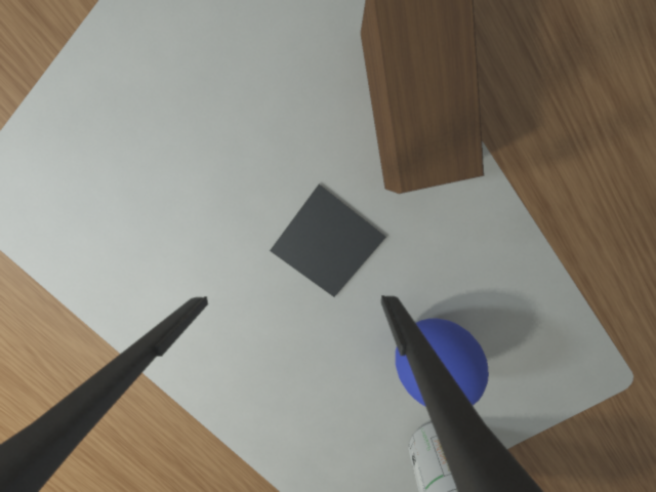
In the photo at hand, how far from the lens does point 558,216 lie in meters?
0.21

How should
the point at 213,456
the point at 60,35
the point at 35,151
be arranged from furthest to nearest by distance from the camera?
the point at 213,456
the point at 35,151
the point at 60,35

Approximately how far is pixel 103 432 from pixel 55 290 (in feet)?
0.55

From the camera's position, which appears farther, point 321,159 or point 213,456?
point 213,456

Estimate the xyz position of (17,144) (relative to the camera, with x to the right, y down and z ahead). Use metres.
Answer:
(-0.243, -0.080, 0.207)

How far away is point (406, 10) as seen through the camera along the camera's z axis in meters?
0.13

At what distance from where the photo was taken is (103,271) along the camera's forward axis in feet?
0.77

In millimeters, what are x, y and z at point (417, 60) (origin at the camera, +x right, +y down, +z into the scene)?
(46, -95, 136)

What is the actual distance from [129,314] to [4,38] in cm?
22.3

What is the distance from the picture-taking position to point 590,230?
20.8 cm

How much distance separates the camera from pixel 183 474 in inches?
11.70

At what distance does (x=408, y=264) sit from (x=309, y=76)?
16.2 cm

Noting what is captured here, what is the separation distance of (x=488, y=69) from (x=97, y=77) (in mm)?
278

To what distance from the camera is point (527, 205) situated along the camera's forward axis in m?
0.20

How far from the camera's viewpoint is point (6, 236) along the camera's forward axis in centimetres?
22.8

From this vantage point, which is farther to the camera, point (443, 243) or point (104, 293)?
point (104, 293)

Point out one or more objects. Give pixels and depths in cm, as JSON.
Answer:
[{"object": "block", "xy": [423, 91], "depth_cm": 14.0}, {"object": "ball", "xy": [454, 356], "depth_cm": 17.8}, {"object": "tile", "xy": [327, 241], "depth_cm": 21.5}]

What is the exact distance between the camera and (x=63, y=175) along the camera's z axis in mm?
212
